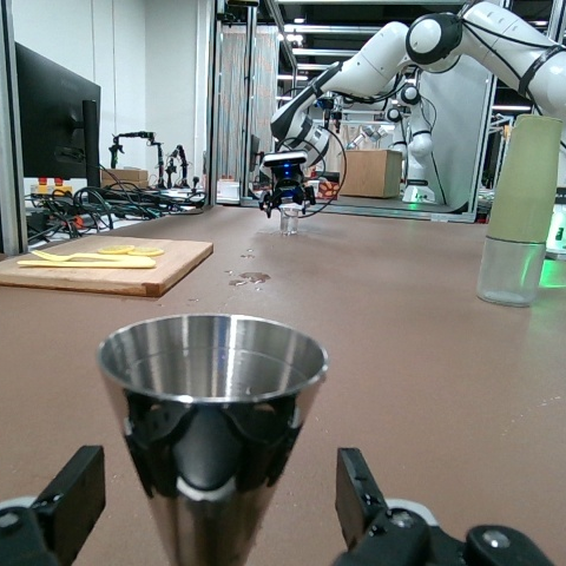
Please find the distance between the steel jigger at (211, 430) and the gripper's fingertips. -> 94 mm
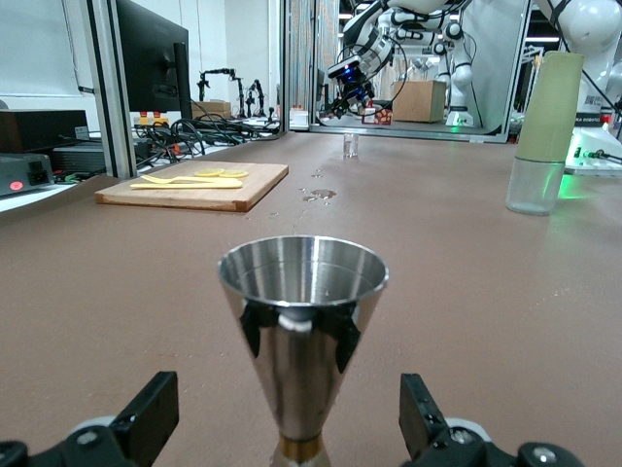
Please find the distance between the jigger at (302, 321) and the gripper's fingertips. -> 87 mm
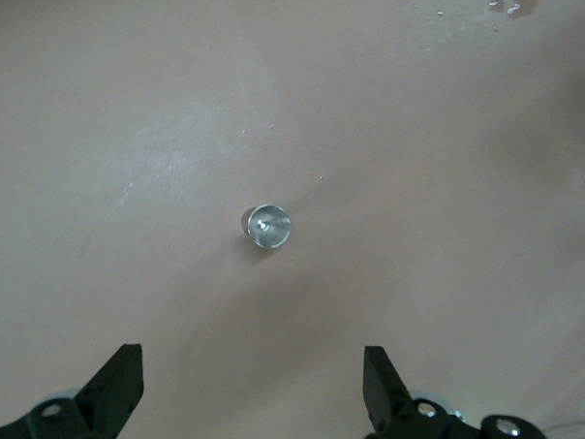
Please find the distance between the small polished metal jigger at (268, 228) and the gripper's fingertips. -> 260 mm
